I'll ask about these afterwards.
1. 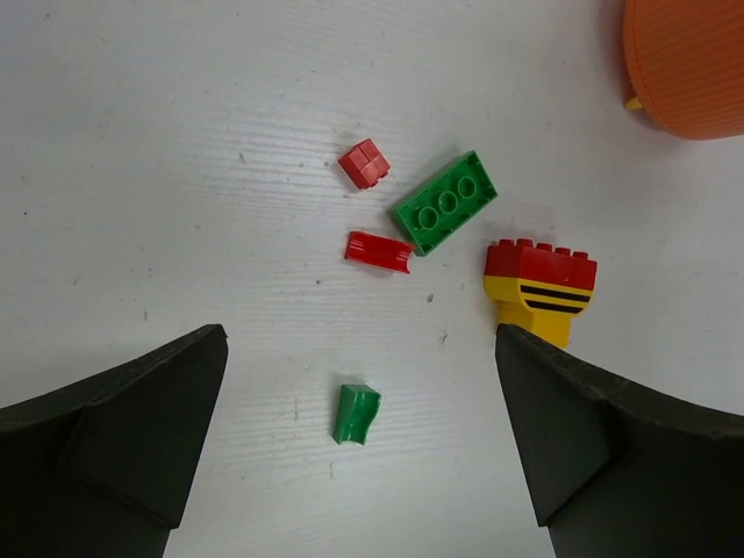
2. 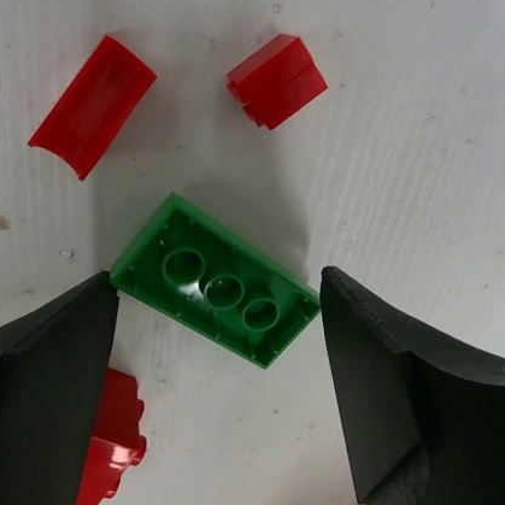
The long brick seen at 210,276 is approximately 3.2 cm in width.
